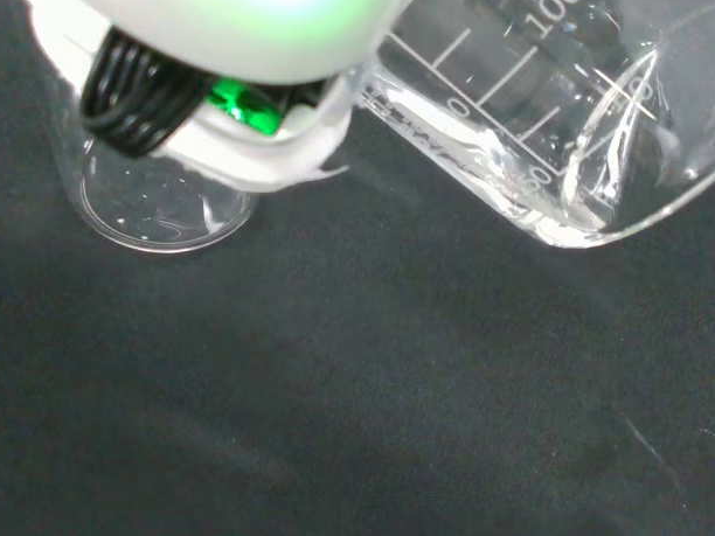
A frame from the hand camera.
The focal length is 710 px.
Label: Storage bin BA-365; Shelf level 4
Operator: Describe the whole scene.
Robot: A white robot part with black cables and a glowing green light reaches in from the top of the view. A tilted clear beaker with white markings is at the upper right, and another clear container stands at the upper left. The rest of the view is a plain dark surface with a few faint marks.
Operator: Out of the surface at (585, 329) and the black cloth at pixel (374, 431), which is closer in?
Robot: the black cloth at pixel (374, 431)
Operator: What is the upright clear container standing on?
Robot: The upright clear container is standing on a dark, black surface.
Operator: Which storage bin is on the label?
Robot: Bin BA-365
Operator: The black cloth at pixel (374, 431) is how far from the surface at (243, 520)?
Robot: about 1.7 in
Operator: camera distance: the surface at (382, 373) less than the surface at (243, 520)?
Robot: nope
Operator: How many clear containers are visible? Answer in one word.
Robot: Two
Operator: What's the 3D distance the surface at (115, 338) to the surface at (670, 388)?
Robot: about 7.0 in
